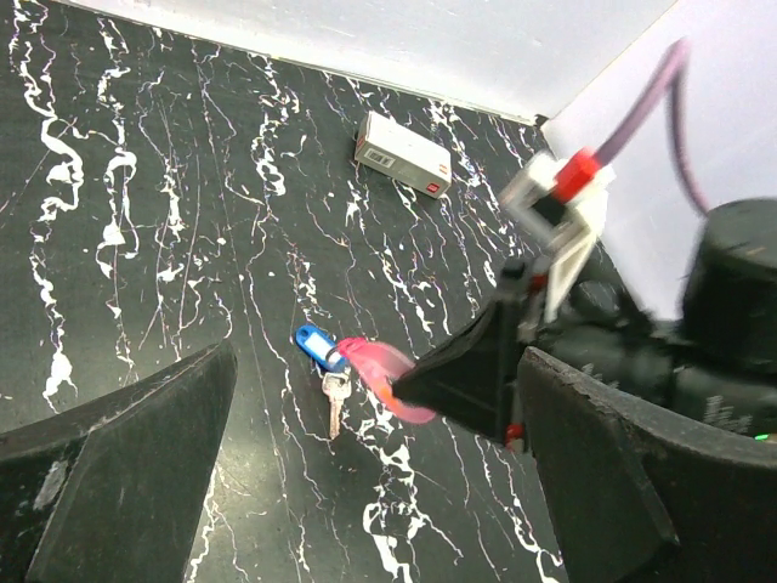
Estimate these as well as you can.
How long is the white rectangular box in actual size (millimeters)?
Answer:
118 mm
